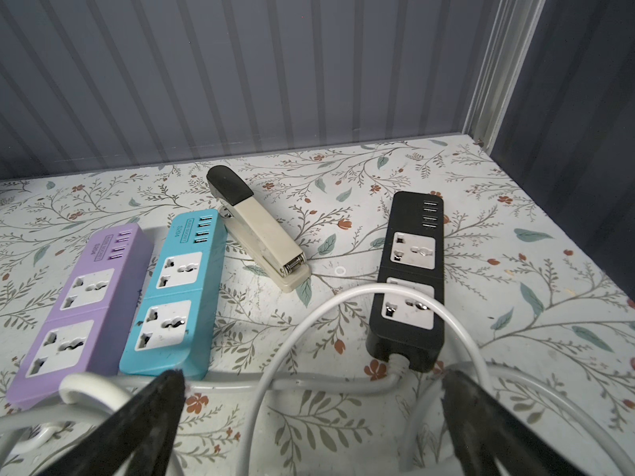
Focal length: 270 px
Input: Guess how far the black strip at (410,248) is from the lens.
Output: About 22.8cm
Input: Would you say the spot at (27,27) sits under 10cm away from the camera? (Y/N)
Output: N
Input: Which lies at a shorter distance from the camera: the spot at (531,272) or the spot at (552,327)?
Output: The spot at (552,327)
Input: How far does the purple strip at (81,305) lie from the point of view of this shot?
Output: About 21.6cm
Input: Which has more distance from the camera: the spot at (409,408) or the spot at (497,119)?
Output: The spot at (497,119)
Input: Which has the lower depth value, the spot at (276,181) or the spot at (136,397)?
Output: The spot at (136,397)
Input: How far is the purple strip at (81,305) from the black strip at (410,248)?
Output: About 27.4cm
